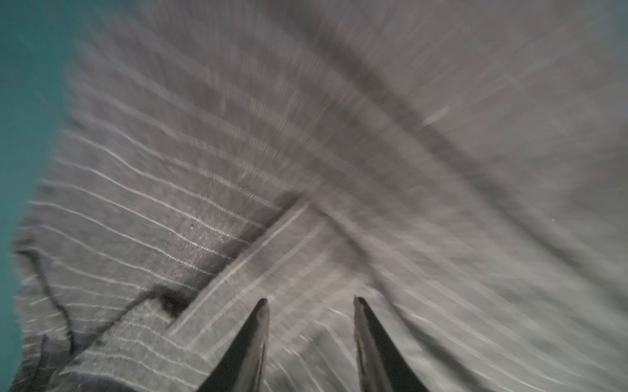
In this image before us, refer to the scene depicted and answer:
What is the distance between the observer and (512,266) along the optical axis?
0.389 ft

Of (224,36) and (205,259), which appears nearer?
(224,36)

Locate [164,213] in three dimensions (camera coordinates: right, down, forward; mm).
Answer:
(-68, 10, 102)

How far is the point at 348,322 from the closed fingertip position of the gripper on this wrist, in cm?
4.9

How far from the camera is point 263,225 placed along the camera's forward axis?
0.361 feet

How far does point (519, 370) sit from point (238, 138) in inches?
8.50

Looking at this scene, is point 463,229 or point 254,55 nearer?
point 254,55

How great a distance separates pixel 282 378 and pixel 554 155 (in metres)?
0.191

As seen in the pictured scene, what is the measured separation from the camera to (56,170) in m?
0.093

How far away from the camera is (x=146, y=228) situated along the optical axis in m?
0.103

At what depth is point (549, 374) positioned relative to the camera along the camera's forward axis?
0.472ft

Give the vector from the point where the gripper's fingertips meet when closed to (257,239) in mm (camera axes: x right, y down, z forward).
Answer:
(-27, -28, 18)

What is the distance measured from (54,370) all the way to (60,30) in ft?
0.540

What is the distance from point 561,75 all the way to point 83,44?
193 mm

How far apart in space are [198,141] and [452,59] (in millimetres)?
111

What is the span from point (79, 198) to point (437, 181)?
0.163m

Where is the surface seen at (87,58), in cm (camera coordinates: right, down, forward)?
(-8.6, -4.7, 8.4)

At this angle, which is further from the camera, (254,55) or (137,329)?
(137,329)

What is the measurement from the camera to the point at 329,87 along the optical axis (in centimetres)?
9.2

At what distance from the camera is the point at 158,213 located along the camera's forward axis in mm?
102

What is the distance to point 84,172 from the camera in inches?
3.66

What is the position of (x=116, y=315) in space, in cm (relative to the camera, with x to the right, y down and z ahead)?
(-10.3, 6.2, 11.6)

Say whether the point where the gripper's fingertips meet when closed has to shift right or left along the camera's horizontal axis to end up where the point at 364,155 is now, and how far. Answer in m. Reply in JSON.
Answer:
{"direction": "right", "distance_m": 0.025}

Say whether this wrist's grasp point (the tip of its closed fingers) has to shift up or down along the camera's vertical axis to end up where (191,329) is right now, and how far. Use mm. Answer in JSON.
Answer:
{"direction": "down", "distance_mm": 24}

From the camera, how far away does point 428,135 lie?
9.9 centimetres
